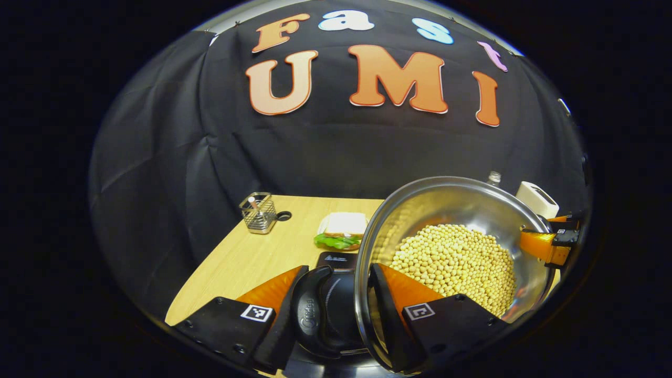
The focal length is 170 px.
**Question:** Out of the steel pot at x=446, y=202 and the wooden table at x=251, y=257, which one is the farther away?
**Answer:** Looks like the wooden table.

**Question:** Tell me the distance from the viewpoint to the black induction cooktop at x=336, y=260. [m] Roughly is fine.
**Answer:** Its depth is about 0.31 metres.

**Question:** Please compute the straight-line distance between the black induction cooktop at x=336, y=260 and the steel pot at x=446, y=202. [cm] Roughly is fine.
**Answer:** Looks like 24 centimetres.

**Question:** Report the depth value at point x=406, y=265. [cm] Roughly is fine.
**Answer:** Close to 16 centimetres.

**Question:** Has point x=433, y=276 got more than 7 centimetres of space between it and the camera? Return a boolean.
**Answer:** True

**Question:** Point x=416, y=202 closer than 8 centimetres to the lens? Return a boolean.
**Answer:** False

